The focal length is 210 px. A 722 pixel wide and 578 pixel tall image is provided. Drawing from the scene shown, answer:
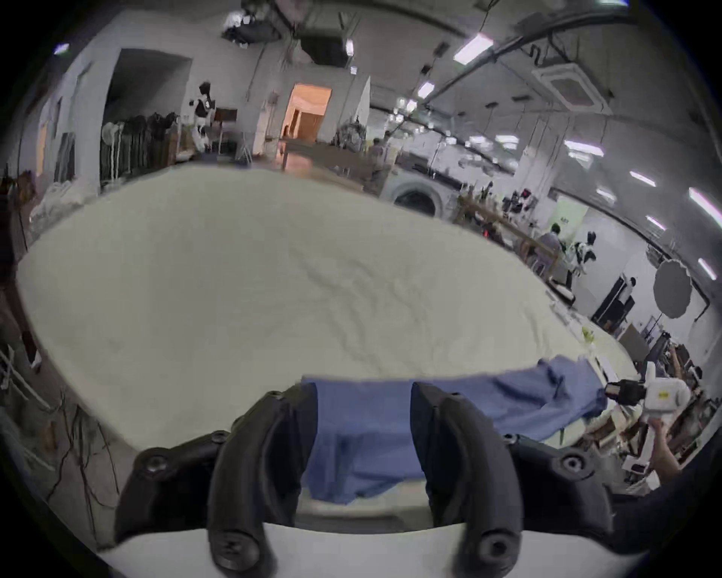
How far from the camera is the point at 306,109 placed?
15.277 feet

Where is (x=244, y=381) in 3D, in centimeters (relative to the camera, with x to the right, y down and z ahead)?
(-12.0, 9.4, 18.6)

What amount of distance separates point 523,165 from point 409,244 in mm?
7489

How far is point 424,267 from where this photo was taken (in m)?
0.528

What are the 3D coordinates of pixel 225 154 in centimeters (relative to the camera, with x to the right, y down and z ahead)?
(-330.4, -328.4, 382.5)

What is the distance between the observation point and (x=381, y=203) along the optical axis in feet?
3.280

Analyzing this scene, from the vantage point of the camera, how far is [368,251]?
48.3cm

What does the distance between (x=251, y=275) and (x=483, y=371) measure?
0.401m

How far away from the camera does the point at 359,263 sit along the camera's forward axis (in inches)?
16.94

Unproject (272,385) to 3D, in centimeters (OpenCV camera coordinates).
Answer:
(-9.2, 9.9, 19.6)

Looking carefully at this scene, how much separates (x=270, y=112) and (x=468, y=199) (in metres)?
6.116

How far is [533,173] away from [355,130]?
259.15 inches

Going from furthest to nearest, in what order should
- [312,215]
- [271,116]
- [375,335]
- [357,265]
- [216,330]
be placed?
[271,116], [312,215], [357,265], [375,335], [216,330]

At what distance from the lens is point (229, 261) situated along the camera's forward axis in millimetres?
306

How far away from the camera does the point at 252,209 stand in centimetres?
47.0

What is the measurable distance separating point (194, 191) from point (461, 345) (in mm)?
770

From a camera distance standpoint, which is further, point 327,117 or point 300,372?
point 327,117

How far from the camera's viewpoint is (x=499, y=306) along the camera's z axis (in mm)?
505

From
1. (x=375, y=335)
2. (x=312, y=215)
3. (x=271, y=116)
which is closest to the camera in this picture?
(x=375, y=335)

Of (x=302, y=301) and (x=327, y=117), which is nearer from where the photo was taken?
(x=302, y=301)

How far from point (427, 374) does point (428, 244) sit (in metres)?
0.525

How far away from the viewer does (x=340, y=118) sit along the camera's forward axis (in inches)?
189.17

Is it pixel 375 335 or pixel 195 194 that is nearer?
pixel 375 335
